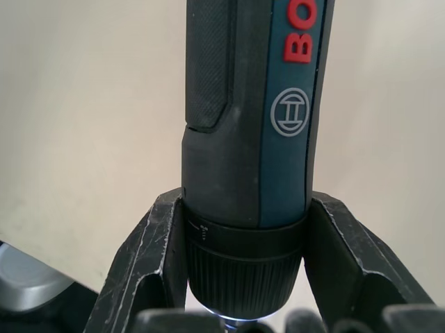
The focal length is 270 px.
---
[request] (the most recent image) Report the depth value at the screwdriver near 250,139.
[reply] 64 mm
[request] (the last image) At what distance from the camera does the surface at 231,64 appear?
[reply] 62 mm
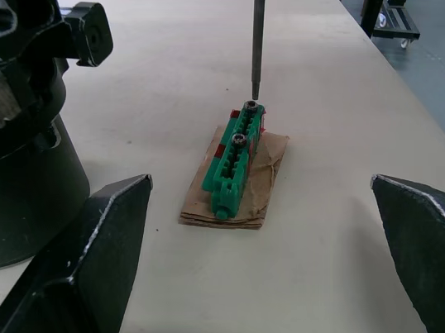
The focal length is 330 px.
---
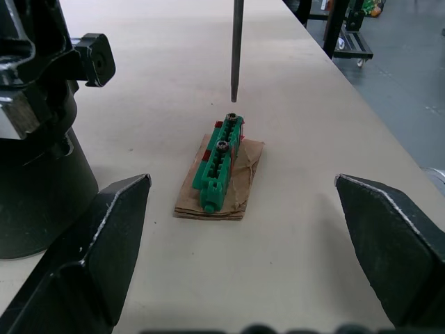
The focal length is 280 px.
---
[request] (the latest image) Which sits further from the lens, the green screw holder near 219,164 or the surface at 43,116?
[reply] the green screw holder near 219,164
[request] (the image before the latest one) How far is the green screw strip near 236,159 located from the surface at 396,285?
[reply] 61 mm
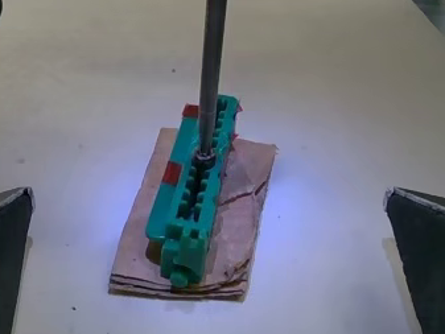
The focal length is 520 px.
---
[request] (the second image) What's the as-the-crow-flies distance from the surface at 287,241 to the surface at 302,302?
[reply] 19 mm
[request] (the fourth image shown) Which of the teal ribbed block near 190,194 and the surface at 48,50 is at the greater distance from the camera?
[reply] the surface at 48,50
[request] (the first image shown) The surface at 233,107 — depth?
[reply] 63 mm
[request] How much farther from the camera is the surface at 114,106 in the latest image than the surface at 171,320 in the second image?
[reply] 59 mm
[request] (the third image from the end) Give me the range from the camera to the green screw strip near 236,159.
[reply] 111 mm
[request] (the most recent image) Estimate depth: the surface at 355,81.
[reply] 157 mm
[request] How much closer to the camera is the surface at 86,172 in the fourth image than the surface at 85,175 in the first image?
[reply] 42 mm
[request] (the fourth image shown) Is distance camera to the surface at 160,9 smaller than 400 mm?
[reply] yes
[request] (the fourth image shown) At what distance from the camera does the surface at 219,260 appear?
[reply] 103 mm
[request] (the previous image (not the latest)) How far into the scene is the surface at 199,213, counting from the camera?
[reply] 104 mm
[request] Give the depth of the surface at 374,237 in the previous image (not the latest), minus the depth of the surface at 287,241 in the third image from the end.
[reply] -23 mm
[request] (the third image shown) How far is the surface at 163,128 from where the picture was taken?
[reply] 147 mm
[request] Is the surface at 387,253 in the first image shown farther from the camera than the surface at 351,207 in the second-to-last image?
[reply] no
